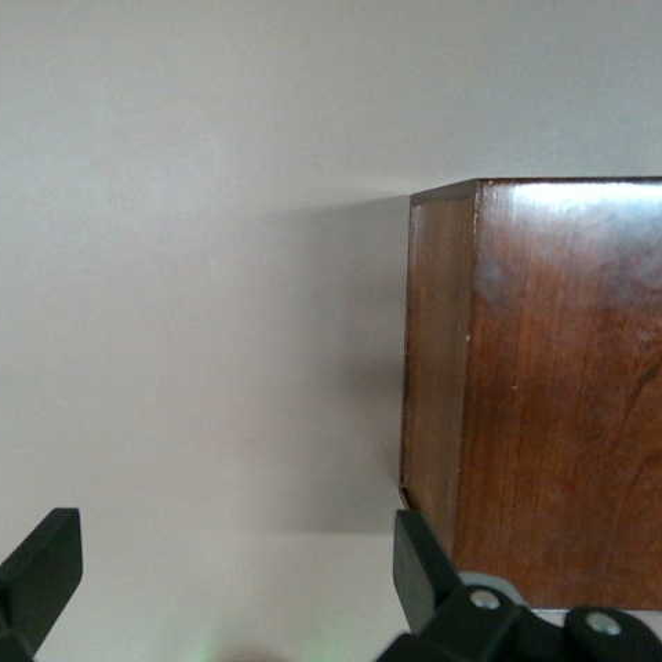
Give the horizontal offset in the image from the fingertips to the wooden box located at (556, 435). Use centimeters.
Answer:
Right: 22.7 cm.
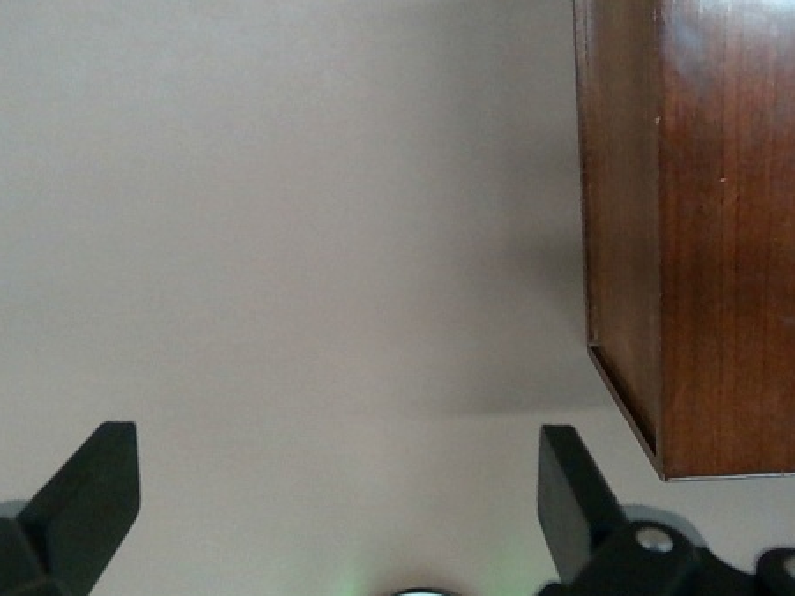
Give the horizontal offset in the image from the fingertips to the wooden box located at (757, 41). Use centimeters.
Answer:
Right: 22.0 cm.
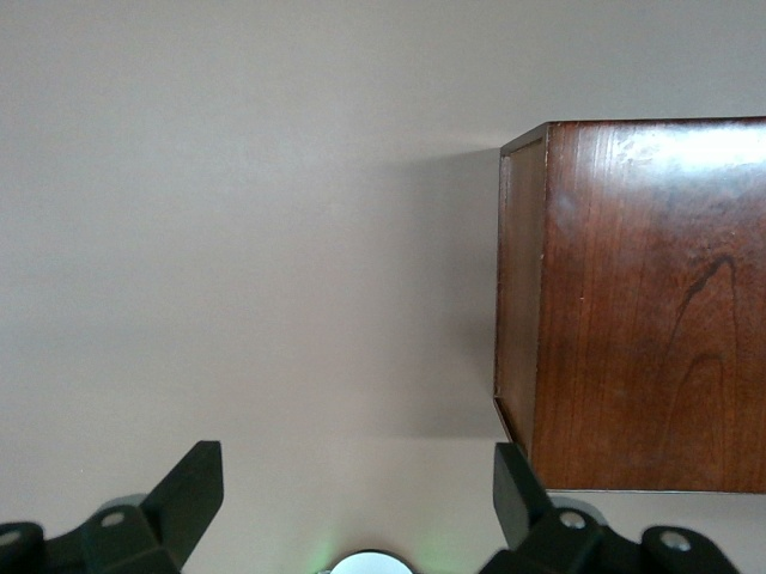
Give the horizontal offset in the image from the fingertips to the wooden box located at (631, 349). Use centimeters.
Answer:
Right: 23.0 cm.
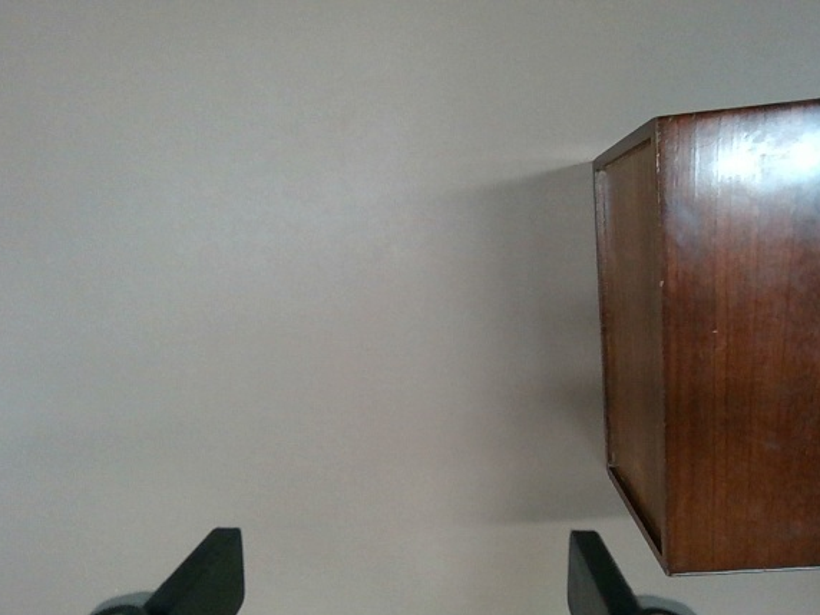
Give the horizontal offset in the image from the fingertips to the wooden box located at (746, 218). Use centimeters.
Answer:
Right: 22.0 cm.
